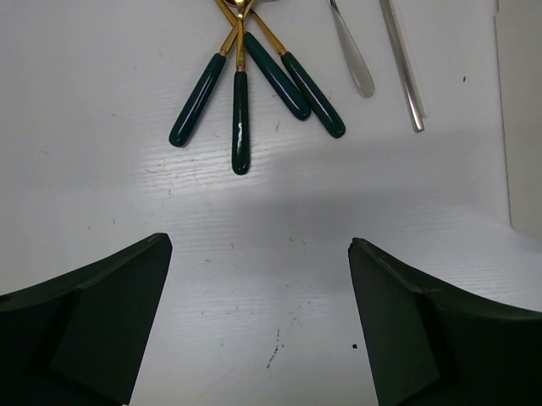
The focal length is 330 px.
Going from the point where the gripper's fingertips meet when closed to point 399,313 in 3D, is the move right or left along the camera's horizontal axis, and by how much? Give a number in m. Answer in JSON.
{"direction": "right", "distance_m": 0.042}

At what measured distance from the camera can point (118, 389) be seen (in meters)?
0.102

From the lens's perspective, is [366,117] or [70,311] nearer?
[70,311]

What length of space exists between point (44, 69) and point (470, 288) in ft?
1.369

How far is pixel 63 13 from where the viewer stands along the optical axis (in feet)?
0.900

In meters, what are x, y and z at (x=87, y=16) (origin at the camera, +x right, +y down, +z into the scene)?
(-0.153, -0.158, 0.274)

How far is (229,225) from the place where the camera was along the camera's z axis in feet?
0.958

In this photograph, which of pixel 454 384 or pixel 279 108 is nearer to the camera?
pixel 454 384

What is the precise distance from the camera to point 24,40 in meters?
0.277

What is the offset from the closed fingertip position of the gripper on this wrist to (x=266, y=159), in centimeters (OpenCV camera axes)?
(0.2, -5.7, 13.6)

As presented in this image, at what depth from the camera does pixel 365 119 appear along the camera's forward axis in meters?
0.280

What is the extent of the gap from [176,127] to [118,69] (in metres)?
0.073

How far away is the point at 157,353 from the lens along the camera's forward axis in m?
0.307

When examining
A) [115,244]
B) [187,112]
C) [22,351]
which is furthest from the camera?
[115,244]

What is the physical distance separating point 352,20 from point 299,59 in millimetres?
54

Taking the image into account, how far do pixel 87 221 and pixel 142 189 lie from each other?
0.058m

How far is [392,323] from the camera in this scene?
97 mm

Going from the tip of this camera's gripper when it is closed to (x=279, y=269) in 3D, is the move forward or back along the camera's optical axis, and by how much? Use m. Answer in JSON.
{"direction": "forward", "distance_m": 0.146}

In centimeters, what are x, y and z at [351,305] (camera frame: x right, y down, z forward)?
(7.3, 9.0, 29.9)

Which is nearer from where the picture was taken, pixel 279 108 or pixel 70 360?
pixel 70 360

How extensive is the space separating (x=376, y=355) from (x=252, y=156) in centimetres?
20.3

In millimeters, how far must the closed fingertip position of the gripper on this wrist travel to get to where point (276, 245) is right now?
146

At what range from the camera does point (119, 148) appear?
0.938ft

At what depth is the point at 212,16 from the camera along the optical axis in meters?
0.273

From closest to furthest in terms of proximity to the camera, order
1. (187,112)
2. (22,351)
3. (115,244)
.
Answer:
(22,351) < (187,112) < (115,244)

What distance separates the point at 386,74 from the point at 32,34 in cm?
29.9

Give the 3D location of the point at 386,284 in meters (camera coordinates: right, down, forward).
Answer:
(0.035, 0.024, 0.102)
